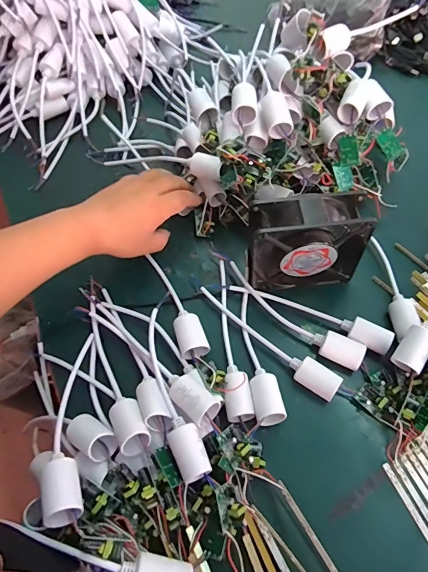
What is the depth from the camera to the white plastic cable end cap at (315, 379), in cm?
39.9
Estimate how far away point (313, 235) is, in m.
0.397
